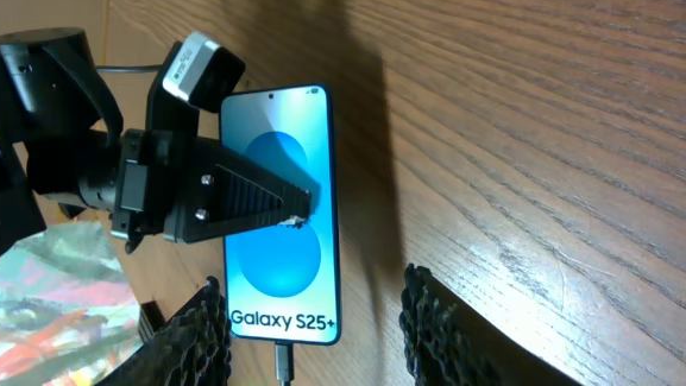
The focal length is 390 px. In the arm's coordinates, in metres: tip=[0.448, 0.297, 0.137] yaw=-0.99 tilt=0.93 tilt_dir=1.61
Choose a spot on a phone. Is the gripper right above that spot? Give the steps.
Phone: at (279, 257)
Spot straight below the gripper: (520, 242)
Offset right in the picture ≈ -0.114 m
Offset up in the picture ≈ -0.017 m
Picture right, in the arm's axes = (cos(yaw), sin(yaw)) = (cos(-0.99), sin(-0.99)) = (0.549, -0.836)
Picture up, in the arm's axes = (-sin(yaw), cos(yaw)) = (0.836, 0.549)
Move = offset right * picture right + offset up * picture up = -0.114 * (0.549, -0.836) + (-0.017) * (0.836, 0.549) = (-0.077, 0.086) m
New position = tip + move = (0.448, 0.297) + (-0.077, 0.086) = (0.371, 0.383) m
Length of the move = sqrt((-0.077)^2 + 0.086^2) = 0.115 m
Lined up (within 0.02 m)? 0.115 >= 0.02, so no
